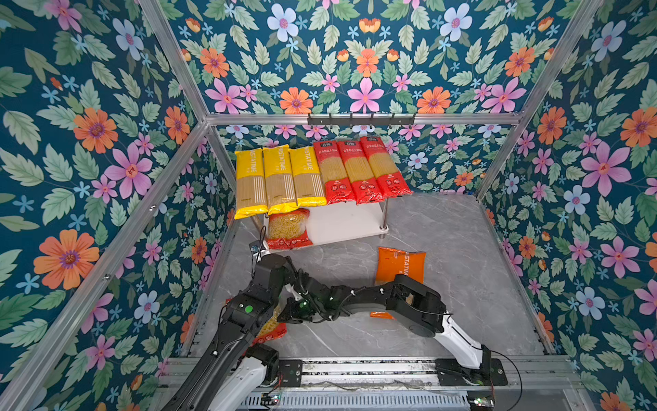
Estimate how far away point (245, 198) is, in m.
0.712
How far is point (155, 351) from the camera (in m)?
0.743
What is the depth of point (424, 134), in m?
1.022
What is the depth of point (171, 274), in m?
0.814
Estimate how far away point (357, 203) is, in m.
0.708
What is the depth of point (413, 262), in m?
0.954
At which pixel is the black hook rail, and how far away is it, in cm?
(330, 121), 93.6 cm
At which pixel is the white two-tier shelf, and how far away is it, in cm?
(328, 224), 102.4 cm
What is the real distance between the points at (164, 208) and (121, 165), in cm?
18.1
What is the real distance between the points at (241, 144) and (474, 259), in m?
1.071
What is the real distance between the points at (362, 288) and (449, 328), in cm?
21.9
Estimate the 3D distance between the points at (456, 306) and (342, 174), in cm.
61.4
